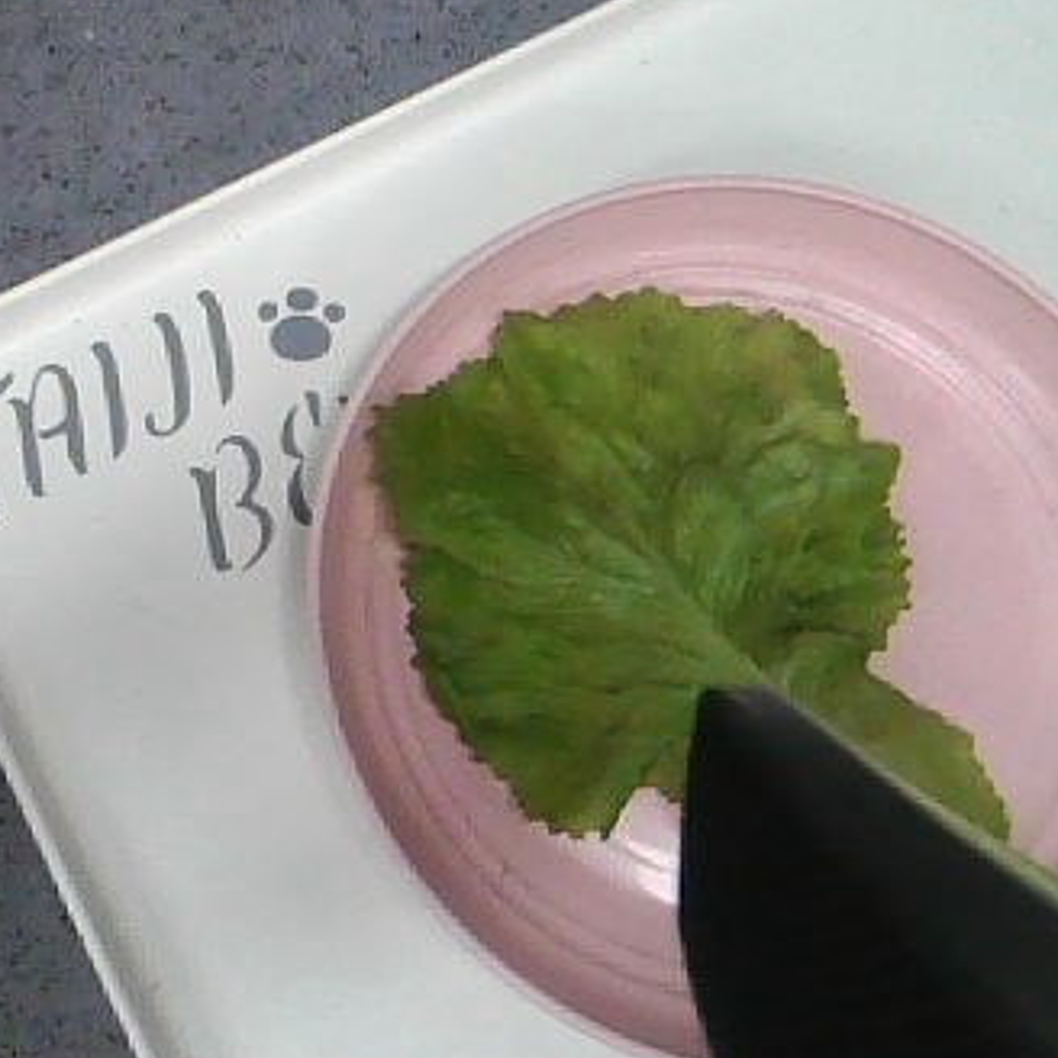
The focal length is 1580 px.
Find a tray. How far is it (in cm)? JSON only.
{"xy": [1027, 40], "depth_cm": 41.7}
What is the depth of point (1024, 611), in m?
0.373
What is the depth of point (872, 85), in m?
0.414
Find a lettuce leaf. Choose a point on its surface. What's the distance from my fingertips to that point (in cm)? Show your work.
Where the fingertips would meet: at (316, 804), depth ≈ 12.0 cm
Lettuce leaf: at (640, 495), depth ≈ 36.3 cm
Ahead = object depth − fingertip depth = 36.3 − 12.0 = 24.3 cm
Right of the fingertips ≈ 7.4 cm
Down from the fingertips ≈ -1.0 cm
Total distance = √(ahead² + right² + down²) = √(24.3² + 7.4² + (-1.0)²) = 25.4 cm
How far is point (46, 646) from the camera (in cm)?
36.7
